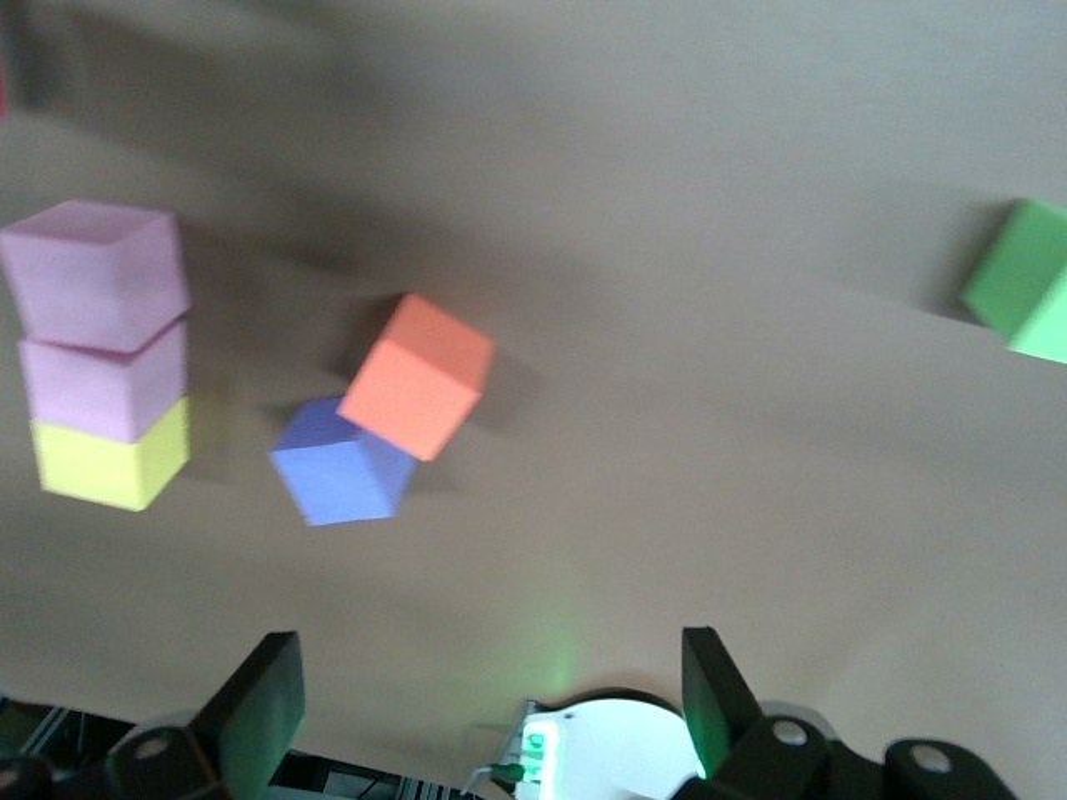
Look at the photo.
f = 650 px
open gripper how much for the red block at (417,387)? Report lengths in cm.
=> 6.2
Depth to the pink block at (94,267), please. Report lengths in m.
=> 0.335
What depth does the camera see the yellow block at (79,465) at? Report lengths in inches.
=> 16.3
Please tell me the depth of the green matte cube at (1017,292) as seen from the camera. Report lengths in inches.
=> 12.7
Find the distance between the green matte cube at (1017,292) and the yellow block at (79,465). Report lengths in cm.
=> 55.5
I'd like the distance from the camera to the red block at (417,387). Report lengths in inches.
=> 14.0
